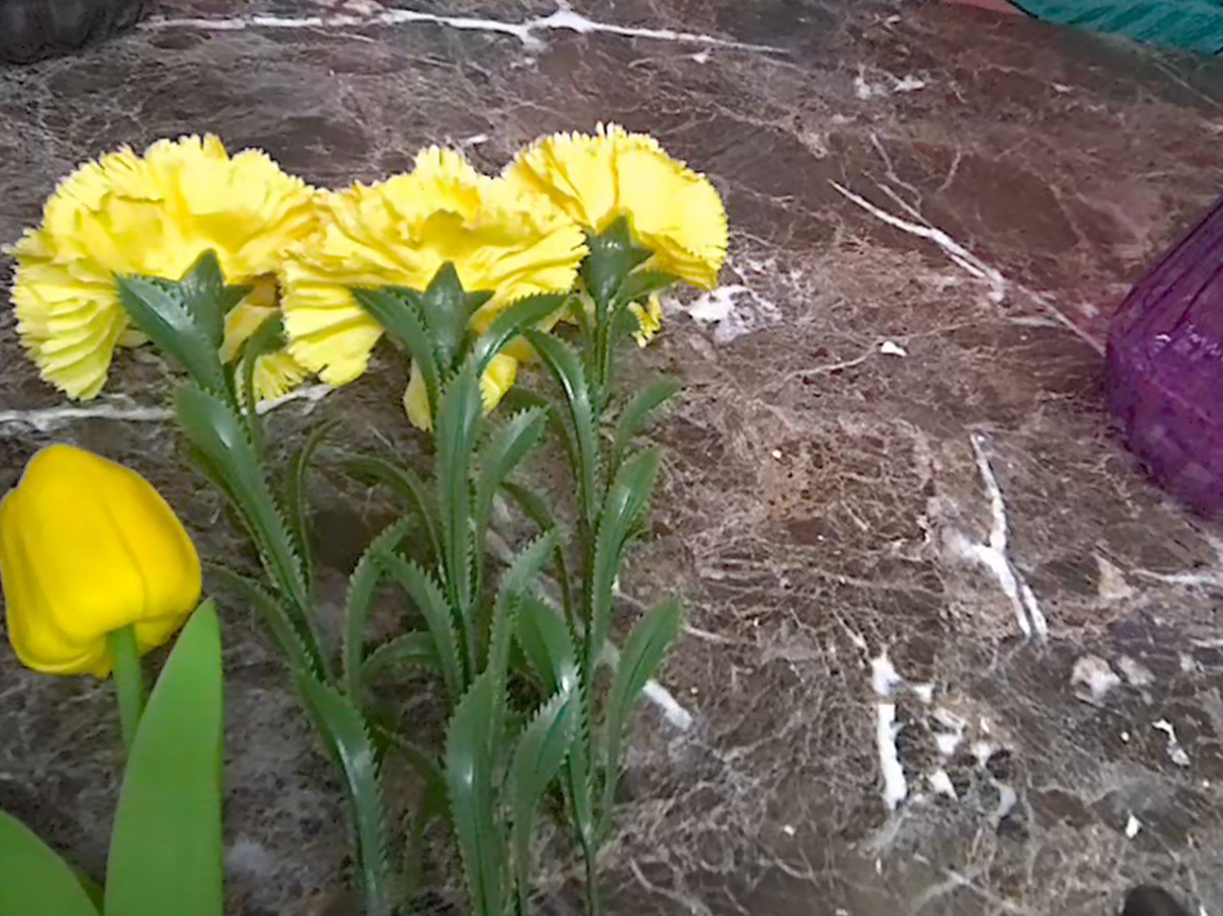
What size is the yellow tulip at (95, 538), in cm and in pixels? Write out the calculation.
Real span ≈ 4.1 cm
Opposite edges: (84, 452), (112, 661)
Apparent span = sqrt((112 - 84)^2 + (661 - 452)^2) = 211 px
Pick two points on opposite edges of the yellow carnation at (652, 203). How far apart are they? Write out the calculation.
Real span ≈ 6.1 cm
Opposite edges: (538, 140), (725, 243)
Apparent span = sqrt((725 - 538)^2 + (243 - 140)^2) = 213 px
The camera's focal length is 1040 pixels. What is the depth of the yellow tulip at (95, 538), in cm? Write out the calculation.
Distance from the camera = focal length * real span / apparent span = 1040 * 4.1 / 211 = 20.2 cm
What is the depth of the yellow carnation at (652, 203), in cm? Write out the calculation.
Distance from the camera = focal length * real span / apparent span = 1040 * 6.1 / 213 = 29.8 cm
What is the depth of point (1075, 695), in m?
0.294
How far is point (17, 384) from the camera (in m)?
0.263
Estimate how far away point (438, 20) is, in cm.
41.9
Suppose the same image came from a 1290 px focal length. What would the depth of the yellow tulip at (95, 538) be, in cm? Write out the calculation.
Distance from the camera = focal length * real span / apparent span = 1290 * 4.1 / 211 = 25.1 cm
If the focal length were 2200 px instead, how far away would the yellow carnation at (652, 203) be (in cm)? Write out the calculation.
Distance from the camera = focal length * real span / apparent span = 2200 * 6.1 / 213 = 63.0 cm
